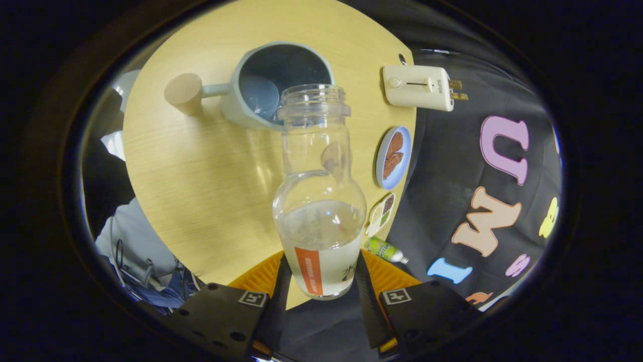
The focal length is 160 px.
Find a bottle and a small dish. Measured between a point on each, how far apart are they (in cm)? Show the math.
Bottle: pixel (320, 201), depth ≈ 8.6 cm
Small dish: pixel (387, 182), depth ≈ 45.0 cm
Offset in the image plane ≈ 18.5 cm
Depth offset = 45.0 - 8.6 = 36.4 cm
Distance = √(offset in the image plane² + depth offset²) = √(18.5² + 36.4²) = 40.8 cm
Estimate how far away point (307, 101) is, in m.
0.072
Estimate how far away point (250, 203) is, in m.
0.224
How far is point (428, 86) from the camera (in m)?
0.231
